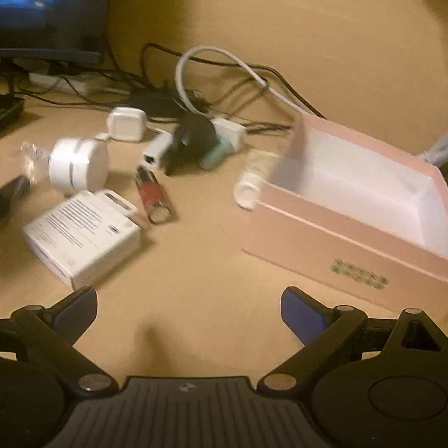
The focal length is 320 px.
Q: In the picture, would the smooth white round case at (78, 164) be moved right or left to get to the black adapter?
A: Right.
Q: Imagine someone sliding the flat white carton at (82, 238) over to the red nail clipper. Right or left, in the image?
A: Right.
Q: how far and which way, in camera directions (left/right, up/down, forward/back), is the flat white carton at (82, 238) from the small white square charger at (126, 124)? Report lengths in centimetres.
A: 0.2 centimeters to the left, then 13.0 centimeters down, then 15.5 centimeters back.
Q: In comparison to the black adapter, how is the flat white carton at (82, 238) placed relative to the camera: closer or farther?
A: Closer.
